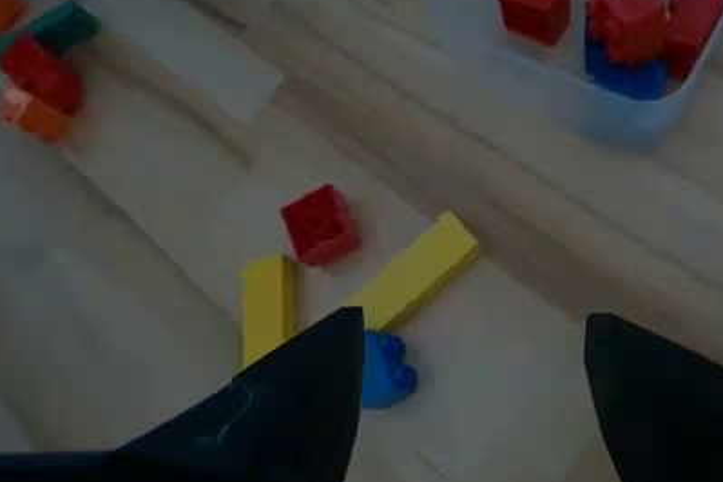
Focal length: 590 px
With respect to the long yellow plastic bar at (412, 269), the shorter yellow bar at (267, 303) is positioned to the left in the frame.
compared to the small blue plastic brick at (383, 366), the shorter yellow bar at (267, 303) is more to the left in this shot.
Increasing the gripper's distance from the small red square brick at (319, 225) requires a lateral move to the right.
